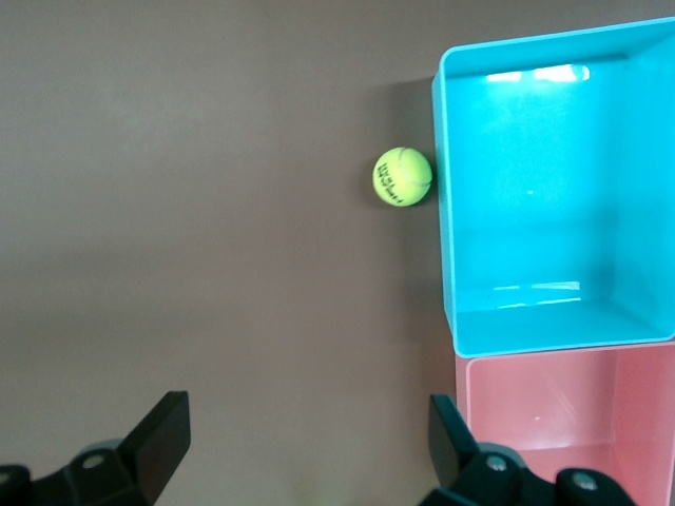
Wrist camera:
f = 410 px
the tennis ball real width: 0.066 metres
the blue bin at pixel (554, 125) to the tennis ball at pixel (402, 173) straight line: 0.203 metres
